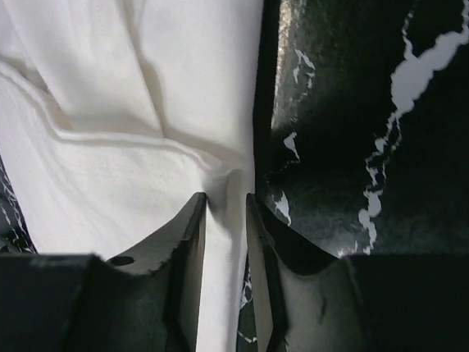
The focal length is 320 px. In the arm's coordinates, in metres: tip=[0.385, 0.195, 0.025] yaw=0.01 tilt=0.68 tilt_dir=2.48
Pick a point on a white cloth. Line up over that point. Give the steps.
White cloth: at (127, 180)
Going straight down, the gripper lands at: (224, 200)
Offset right in the image ≈ -0.055 m
Offset up in the image ≈ -0.001 m
Image right, in the arm's axes = (cos(yaw), sin(yaw)) = (cos(0.01), sin(0.01)) = (1.000, 0.010)
Image up, in the arm's axes = (-sin(yaw), cos(yaw)) = (-0.010, 1.000)
Move = offset right × image right + offset up × image up = -0.055 × (1.000, 0.010) + (-0.001) × (-0.010, 1.000) = (-0.055, -0.002) m
Goal = tip + move = (0.385, 0.195) + (-0.055, -0.002) = (0.330, 0.193) m
Distance to move = √((-0.055)² + (-0.002)²) = 0.055 m
Lined up before moving (within 0.02 m)? 0.055 ≥ 0.02, so no
